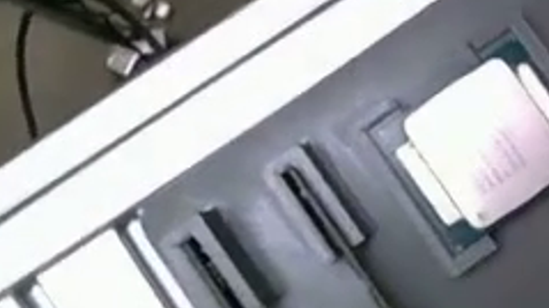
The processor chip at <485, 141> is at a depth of 27 centimetres.
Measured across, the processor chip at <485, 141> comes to 4 centimetres.
